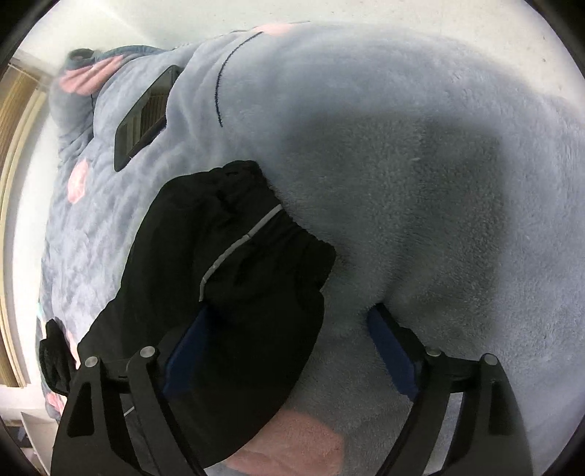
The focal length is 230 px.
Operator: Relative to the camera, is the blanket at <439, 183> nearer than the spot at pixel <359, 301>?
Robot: yes
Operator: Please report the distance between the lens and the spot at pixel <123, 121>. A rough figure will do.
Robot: 0.24 m.
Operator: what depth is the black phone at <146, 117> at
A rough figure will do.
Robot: I'd estimate 0.20 m.
